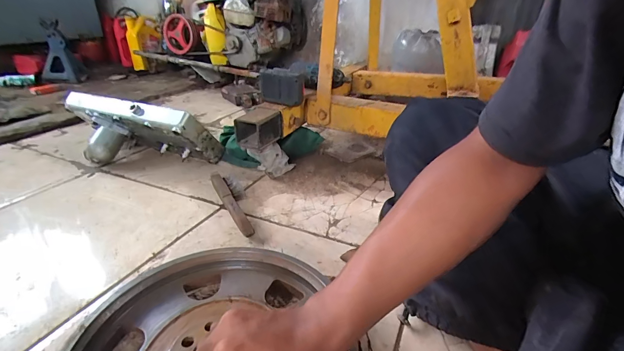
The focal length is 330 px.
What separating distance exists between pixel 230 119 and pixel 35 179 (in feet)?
1.992

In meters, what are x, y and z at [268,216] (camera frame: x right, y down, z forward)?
(-0.087, 0.084, 0.673)

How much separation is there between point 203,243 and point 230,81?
126.2cm

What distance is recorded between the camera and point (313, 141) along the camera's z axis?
0.895 meters

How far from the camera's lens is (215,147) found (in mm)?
838

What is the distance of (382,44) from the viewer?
1.520 metres

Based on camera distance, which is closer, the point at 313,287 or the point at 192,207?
the point at 313,287

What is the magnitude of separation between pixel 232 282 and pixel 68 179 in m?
0.562

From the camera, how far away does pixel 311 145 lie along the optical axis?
35.68 inches

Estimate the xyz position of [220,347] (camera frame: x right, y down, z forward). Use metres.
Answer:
(-0.076, 0.142, 0.275)

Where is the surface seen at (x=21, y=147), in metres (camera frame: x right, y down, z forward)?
(-0.805, -0.078, 0.918)

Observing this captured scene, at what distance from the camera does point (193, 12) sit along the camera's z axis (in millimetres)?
1759

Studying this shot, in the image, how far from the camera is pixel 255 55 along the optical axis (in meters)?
1.523

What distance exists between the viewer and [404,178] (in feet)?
1.550

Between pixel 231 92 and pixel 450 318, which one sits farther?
pixel 231 92

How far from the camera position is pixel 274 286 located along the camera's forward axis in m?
0.480

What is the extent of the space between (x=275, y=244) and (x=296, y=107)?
352 millimetres

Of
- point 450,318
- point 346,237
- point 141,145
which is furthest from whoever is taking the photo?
point 141,145

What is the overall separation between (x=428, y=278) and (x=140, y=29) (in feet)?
6.180

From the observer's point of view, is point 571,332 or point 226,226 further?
point 226,226

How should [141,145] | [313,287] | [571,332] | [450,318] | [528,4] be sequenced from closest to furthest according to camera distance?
[571,332]
[450,318]
[313,287]
[141,145]
[528,4]

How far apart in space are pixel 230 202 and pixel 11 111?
3.116 feet

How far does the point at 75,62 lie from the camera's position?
5.504 feet
